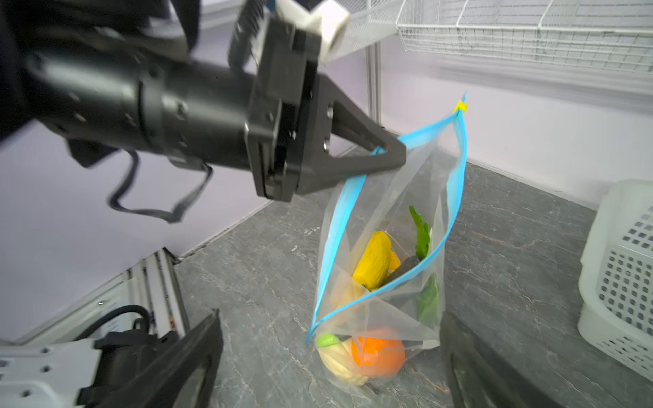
Prompt: If this photo were cropped to just its left half, would most of the white perforated basket @ 572,33 survive the crop?
Response: no

Prompt: In a selfie-style mirrored version of this photo, is the white perforated basket @ 572,33 on the right side?
Response: no

Prompt: If the food @ 382,357 were pushed farther away from the gripper in the camera view, which side of the gripper would it end up on, left or right?
Response: right

